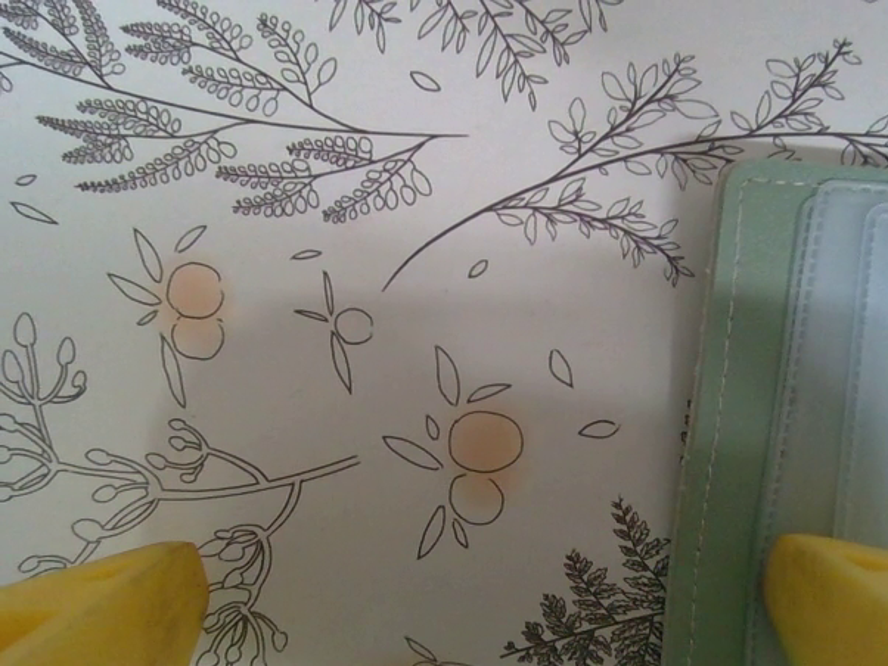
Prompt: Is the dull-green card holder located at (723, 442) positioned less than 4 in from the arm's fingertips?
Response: yes

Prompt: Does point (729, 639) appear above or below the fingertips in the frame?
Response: below

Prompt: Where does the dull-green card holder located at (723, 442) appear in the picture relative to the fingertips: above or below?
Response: above

